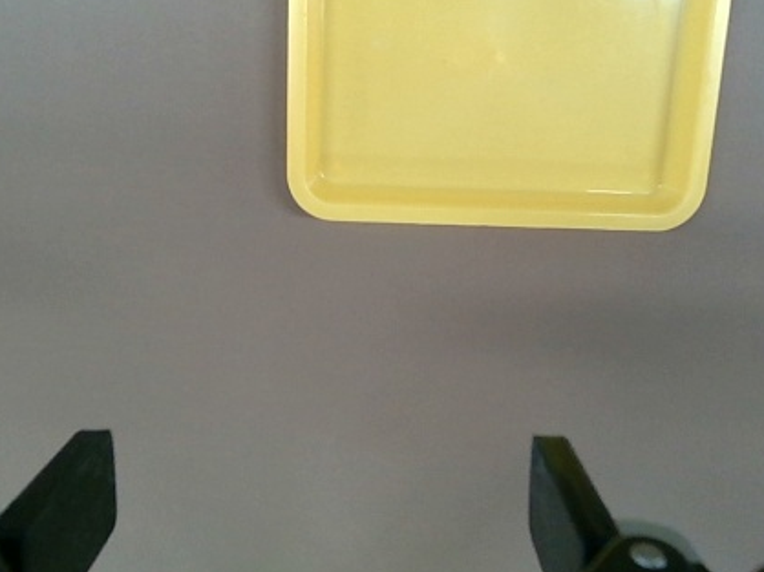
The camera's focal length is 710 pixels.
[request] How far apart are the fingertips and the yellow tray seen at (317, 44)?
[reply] Approximately 17.0 inches
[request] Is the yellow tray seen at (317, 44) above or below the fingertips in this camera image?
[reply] Above
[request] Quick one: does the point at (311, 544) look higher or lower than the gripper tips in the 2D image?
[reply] Lower
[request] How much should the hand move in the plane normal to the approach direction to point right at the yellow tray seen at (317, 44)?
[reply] Left by 1.2 inches, up by 5.1 inches
